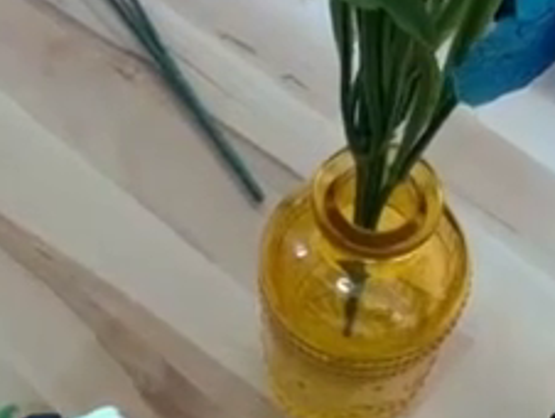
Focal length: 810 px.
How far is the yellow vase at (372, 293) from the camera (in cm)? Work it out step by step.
Real span ~ 6.1 cm
Endpoints: (261, 293), (467, 293)
Span in pixels = 467 - 261 = 206 px
Depth = focal length * real span / span in pixels = 810 * 6.1 / 206 = 24.0 cm
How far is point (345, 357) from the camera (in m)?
0.238
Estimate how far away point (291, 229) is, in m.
0.240
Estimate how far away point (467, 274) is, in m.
0.238
